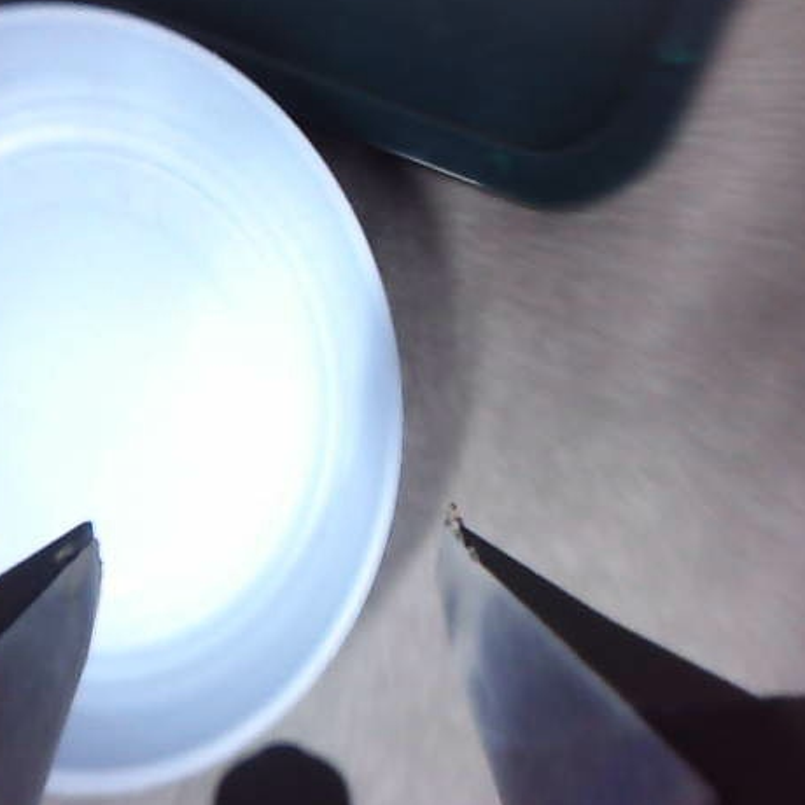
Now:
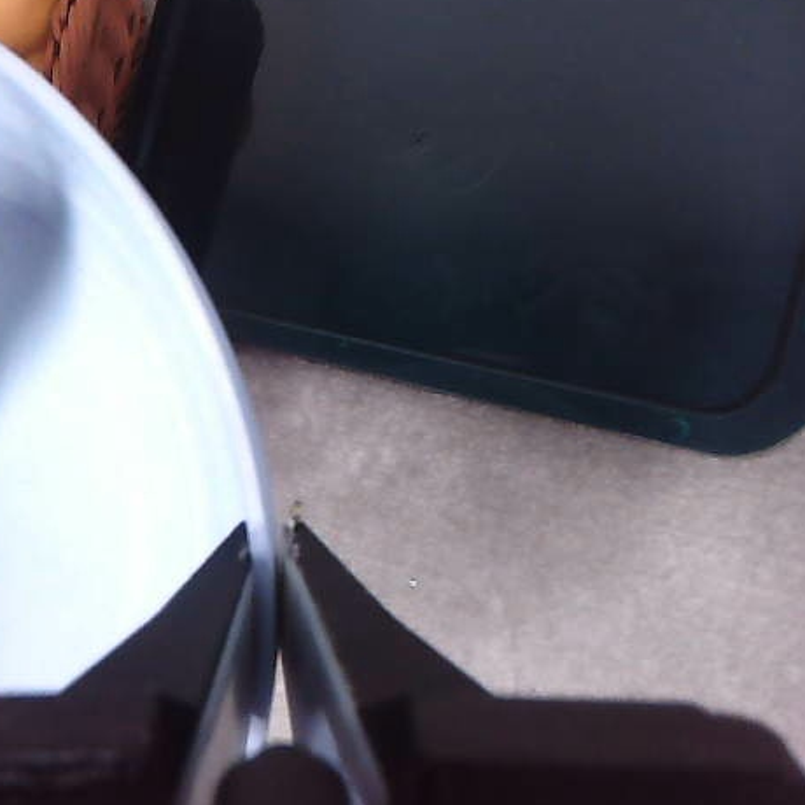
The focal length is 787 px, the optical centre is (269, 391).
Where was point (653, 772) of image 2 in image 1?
on the gripper
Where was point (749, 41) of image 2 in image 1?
out of view
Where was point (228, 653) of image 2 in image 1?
on the gripper
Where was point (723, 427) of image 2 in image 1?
[548, 170]
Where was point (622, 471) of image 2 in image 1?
[424, 219]
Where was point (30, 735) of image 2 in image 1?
on the gripper
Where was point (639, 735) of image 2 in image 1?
on the gripper
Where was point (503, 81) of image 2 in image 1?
out of view
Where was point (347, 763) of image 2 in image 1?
on the gripper
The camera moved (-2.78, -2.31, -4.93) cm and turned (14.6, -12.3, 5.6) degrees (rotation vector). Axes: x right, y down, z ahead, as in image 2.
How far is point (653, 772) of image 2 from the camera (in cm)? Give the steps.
In image 1: it moves with the camera, so can't triangulate
Estimated depth: about 5.3 cm
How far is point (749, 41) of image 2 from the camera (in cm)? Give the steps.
In image 1: out of view, so can't triangulate
Estimated depth: about 23.2 cm
